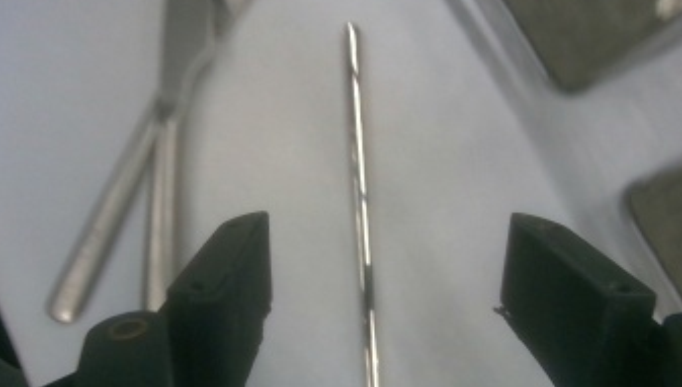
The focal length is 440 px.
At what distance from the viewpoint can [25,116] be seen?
189mm

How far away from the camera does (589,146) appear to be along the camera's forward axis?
0.195 metres

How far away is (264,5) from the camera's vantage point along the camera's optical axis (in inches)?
8.04

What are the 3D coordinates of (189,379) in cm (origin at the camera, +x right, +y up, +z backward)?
(-2.4, -3.0, -7.0)

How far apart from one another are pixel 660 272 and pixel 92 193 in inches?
9.50

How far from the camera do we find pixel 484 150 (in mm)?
193

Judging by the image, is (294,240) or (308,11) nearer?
(294,240)

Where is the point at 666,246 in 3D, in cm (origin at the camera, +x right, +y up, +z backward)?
(13.1, -2.1, -17.3)

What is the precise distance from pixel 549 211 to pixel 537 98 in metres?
0.052

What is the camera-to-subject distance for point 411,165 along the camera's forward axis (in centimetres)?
19.0

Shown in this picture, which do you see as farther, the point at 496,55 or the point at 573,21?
the point at 496,55

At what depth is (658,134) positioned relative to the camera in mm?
197

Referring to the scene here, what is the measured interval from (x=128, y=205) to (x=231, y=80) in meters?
0.069

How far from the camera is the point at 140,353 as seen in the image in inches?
2.40

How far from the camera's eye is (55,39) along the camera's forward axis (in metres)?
0.197

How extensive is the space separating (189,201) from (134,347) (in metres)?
0.128

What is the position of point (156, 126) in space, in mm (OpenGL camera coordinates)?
(-77, 28, -187)

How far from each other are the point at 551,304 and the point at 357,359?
0.106m

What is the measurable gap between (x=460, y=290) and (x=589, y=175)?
0.257 feet

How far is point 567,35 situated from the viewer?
178mm
